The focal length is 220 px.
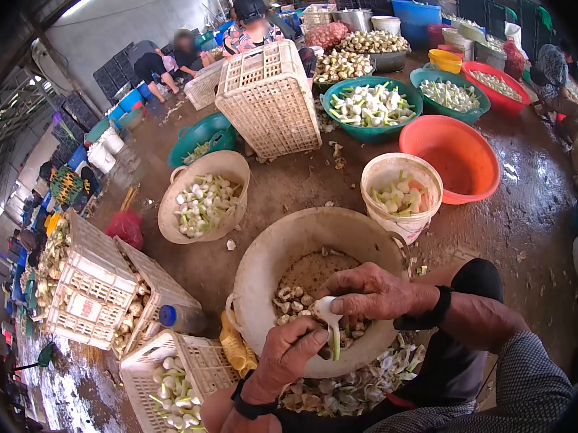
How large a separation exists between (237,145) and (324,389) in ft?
4.597

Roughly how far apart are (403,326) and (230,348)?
598 mm

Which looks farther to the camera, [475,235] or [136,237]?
[136,237]

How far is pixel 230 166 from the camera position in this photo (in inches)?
44.14

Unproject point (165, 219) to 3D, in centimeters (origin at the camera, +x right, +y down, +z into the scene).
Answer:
(-63.2, 1.1, 100.8)

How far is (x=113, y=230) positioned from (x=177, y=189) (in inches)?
17.31

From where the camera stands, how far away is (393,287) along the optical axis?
237mm

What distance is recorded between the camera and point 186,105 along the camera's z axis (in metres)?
2.454

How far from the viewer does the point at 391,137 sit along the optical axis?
976mm

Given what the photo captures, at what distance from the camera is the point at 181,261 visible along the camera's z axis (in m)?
1.021

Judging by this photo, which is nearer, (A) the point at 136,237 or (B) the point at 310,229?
(B) the point at 310,229

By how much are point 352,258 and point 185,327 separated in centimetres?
66.0

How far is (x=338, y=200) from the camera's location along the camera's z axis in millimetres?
941

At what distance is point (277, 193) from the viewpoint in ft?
3.484

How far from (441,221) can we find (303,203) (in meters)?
0.607

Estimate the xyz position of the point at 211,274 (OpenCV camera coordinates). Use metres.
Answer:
(-0.346, 0.257, 0.930)

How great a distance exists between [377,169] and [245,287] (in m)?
0.610

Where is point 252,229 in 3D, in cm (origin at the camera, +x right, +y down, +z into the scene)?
(-16.4, 5.9, 97.9)

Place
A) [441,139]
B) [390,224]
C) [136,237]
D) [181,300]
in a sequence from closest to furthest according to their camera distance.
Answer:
[390,224]
[181,300]
[441,139]
[136,237]

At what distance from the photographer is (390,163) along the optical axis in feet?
2.327

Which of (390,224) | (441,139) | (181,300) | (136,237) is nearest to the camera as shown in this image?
(390,224)

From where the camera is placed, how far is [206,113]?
2047 millimetres
